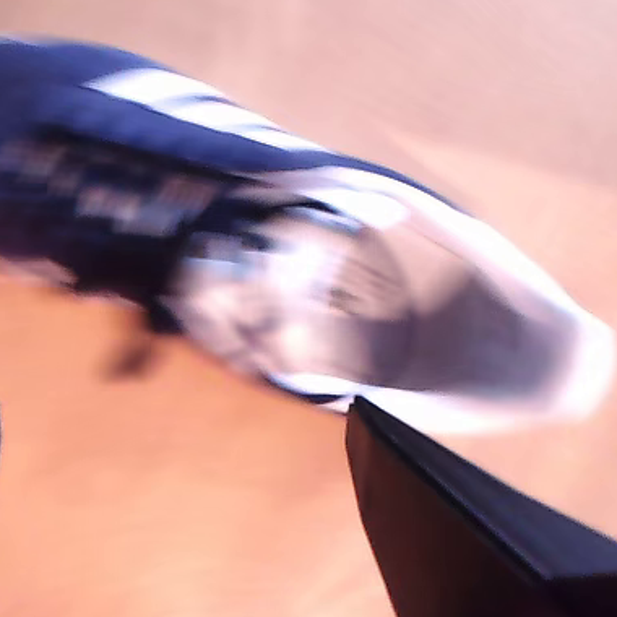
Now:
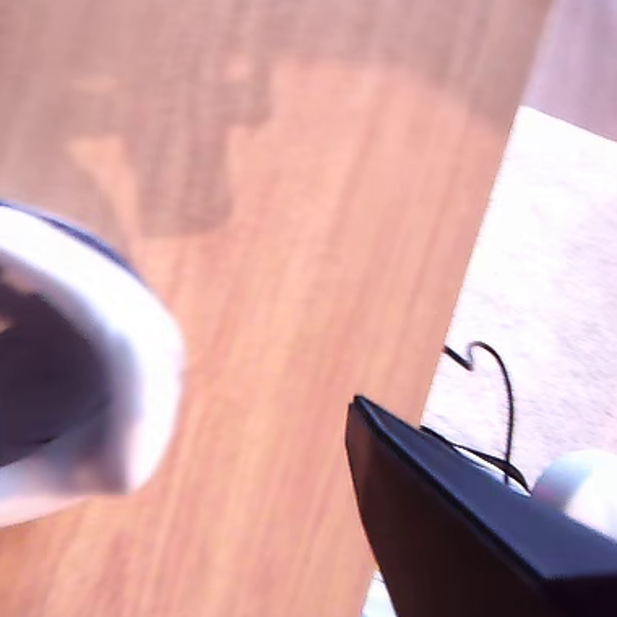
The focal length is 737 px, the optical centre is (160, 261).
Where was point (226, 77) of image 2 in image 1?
[605, 179]
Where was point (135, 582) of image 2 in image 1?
hidden
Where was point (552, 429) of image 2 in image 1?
out of view
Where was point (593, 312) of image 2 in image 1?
out of view
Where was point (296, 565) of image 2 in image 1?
hidden
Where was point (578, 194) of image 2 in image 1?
out of view
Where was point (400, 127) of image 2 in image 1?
out of view
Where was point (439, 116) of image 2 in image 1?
out of view
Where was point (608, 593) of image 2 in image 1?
on the gripper
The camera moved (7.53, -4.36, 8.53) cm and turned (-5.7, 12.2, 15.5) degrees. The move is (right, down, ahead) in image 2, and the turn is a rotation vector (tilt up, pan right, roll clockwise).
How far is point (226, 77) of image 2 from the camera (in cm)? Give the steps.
Same point in image 1: (605, 179)
Lens distortion: small
With the camera's turn undone = (605, 179) rotated by (5.7, -12.2, -15.5) degrees = (378, 27)
Parallax in x = 378 − 226 = 152 px
Pixels from centre = 378 − 160 = 218 px
Depth = (focal length × move right − pixels from centre × move ahead) ÷ parallax = (737 × 7.53 − 218 × 8.53) ÷ 152 = (5549.61 − 1859.54) ÷ 152 = 3690.07 ÷ 152 = 24.3 cm
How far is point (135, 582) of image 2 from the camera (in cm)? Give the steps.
Same point in image 1: hidden, so can't triangulate
Estimated depth ≈ 24.7 cm
